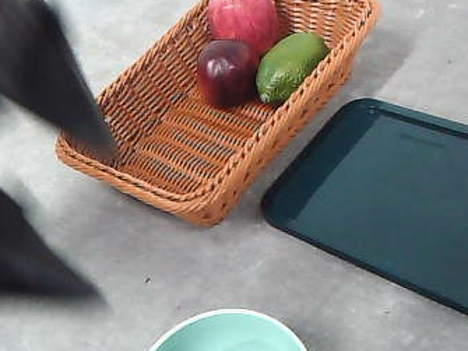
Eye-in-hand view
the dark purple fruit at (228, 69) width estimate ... 2.1in.
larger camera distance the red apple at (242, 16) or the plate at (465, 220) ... The red apple.
